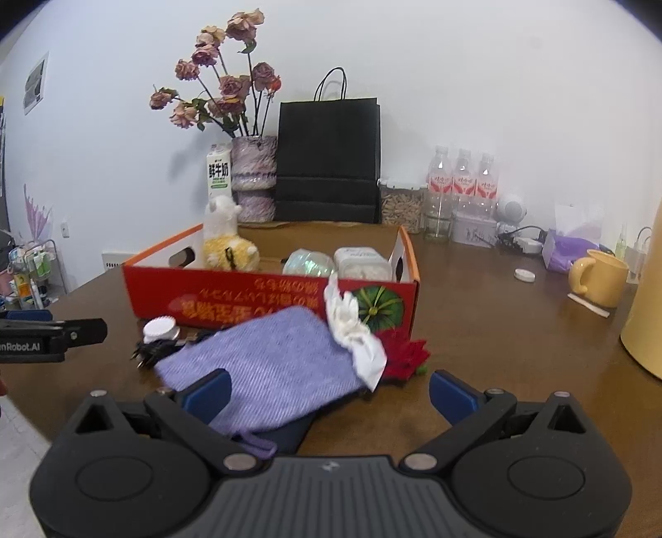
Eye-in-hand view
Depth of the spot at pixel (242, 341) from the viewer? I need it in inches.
approximately 8.6 inches
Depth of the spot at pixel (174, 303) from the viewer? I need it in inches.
approximately 12.1 inches
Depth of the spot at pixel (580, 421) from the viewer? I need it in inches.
approximately 2.4 inches
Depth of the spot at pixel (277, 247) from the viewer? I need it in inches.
approximately 19.9 inches
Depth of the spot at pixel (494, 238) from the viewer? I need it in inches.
approximately 25.2 inches
